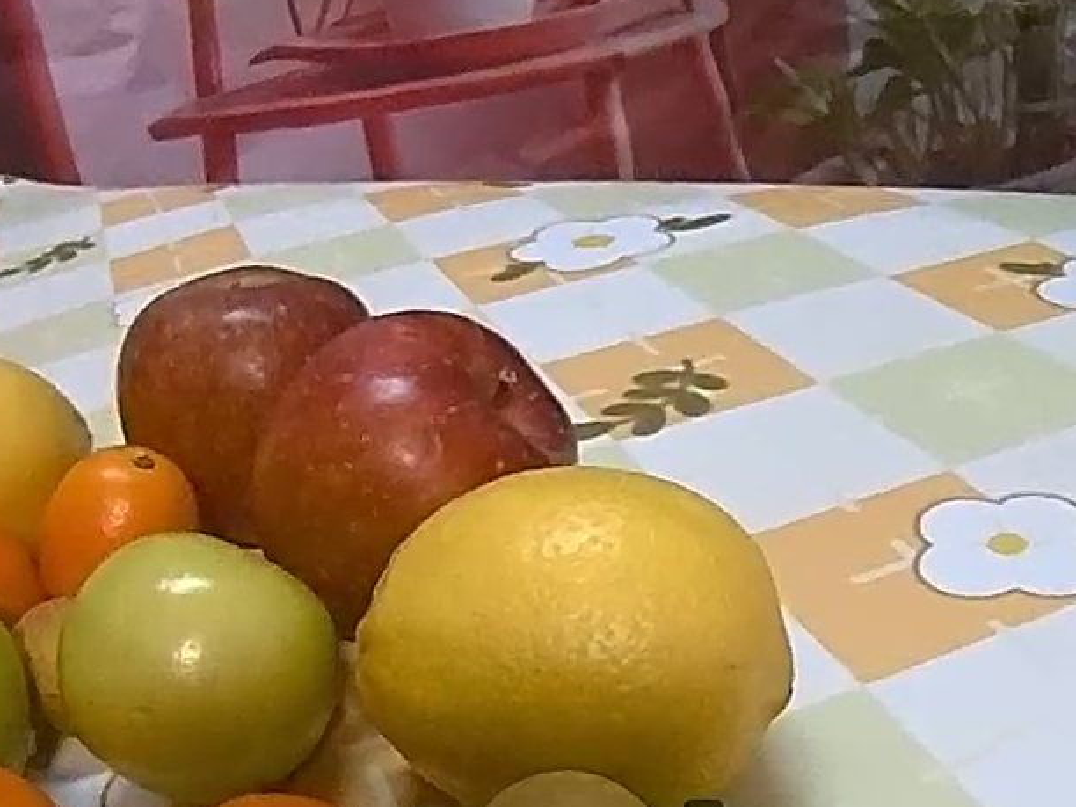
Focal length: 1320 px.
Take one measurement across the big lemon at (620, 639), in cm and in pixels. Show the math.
True size ~ 6.3 cm
Edge pixels: (357, 635), (786, 643)
Size in pixels = sqrt((786 - 357)**2 + (643 - 635)**2) = 429 px
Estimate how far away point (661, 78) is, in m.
1.021
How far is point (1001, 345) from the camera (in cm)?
32.8
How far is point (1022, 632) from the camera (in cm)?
22.8
